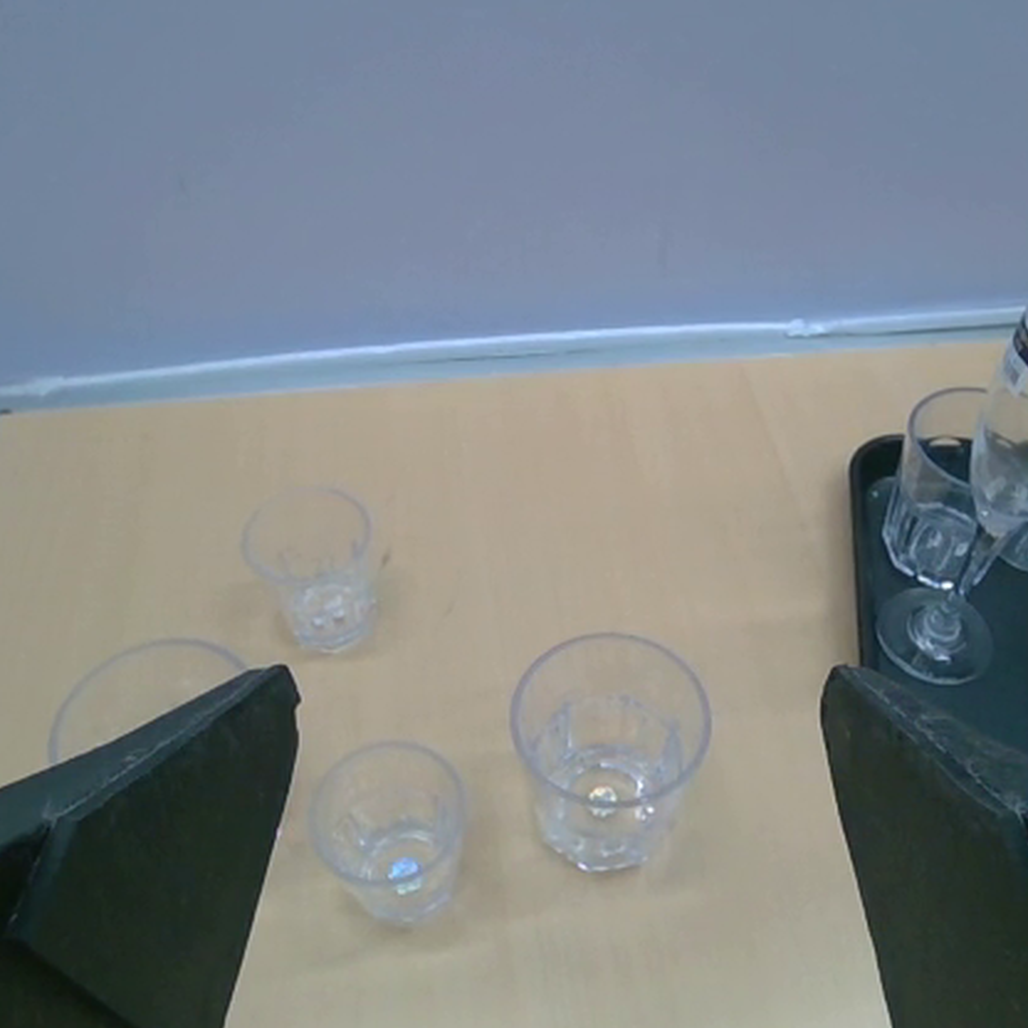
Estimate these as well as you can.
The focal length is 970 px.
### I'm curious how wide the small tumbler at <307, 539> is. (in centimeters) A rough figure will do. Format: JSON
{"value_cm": 6}

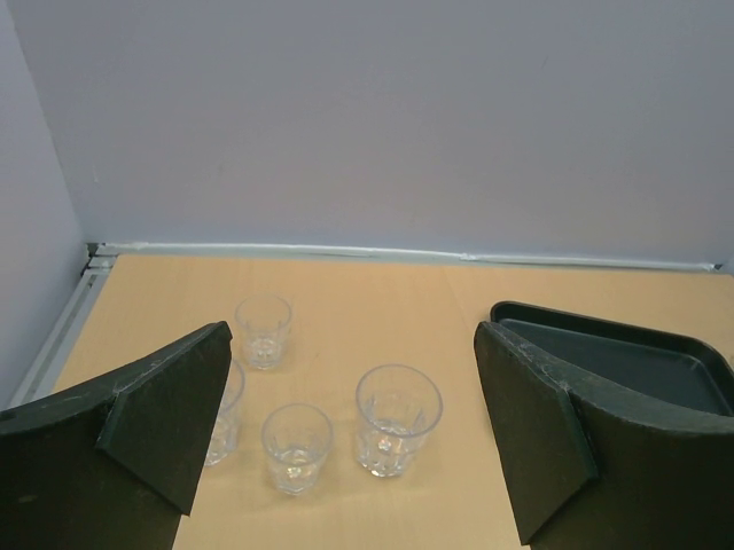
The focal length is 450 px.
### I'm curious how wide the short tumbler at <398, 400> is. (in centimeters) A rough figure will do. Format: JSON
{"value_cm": 8}

